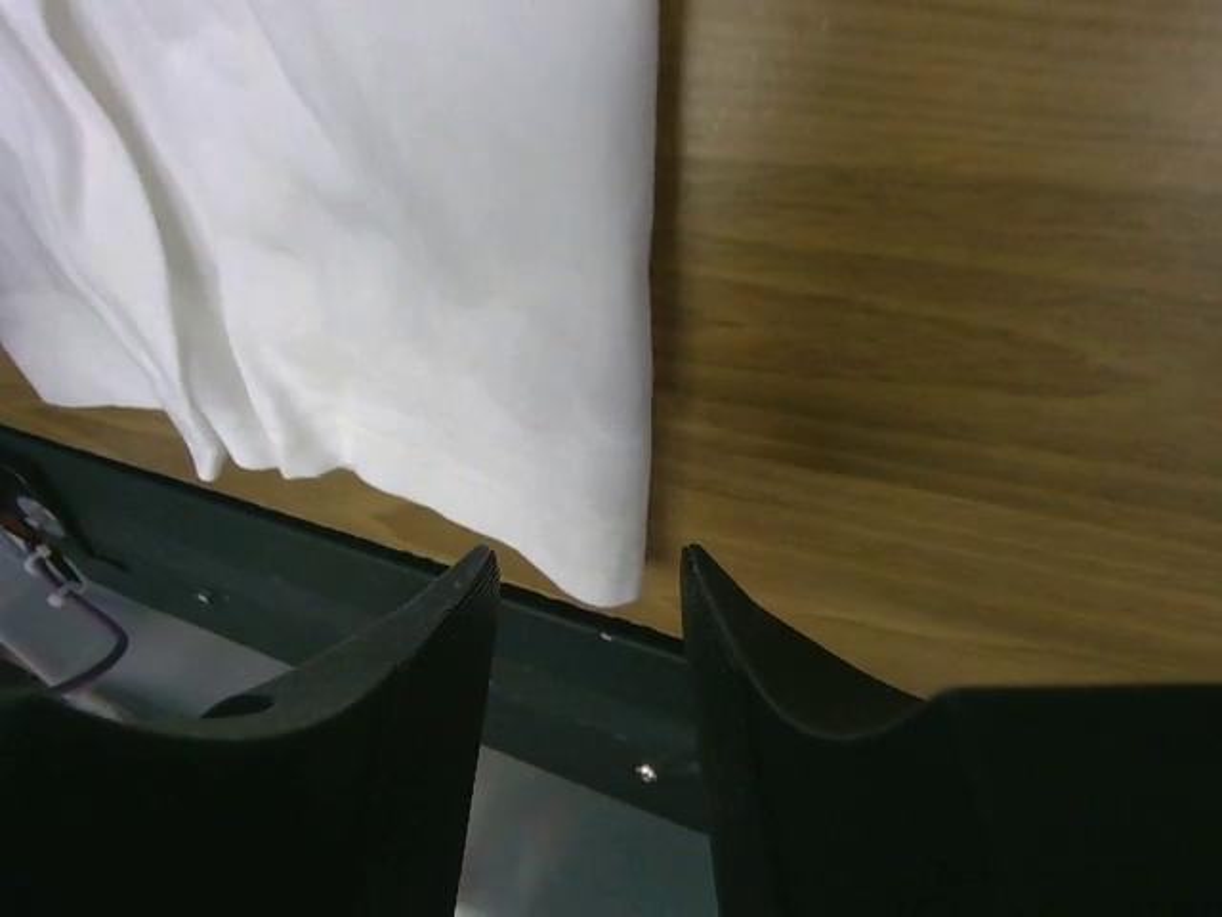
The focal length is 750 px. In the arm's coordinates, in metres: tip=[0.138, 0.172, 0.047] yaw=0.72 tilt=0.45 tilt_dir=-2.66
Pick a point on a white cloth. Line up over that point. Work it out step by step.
White cloth: at (337, 234)
Going straight down, the gripper lands at: (645, 466)
Error right in the image ≈ -0.072 m
Error up in the image ≈ 0.042 m
Image right, in the arm's axes = (cos(yaw), sin(yaw)) = (cos(0.72), sin(0.72)) = (0.752, 0.659)
Image up, in the arm's axes = (-sin(yaw), cos(yaw)) = (-0.659, 0.752)
Move = error right × image right + error up × image up = -0.072 × (0.752, 0.659) + 0.042 × (-0.659, 0.752) = (-0.082, -0.016) m
Goal = tip + move = (0.138, 0.172) + (-0.082, -0.016) = (0.056, 0.156) m
Distance to move = √((-0.082)² + (-0.016)²) = 0.084 m
Already lined up (within 0.02 m)? 0.084 ≥ 0.02, so no
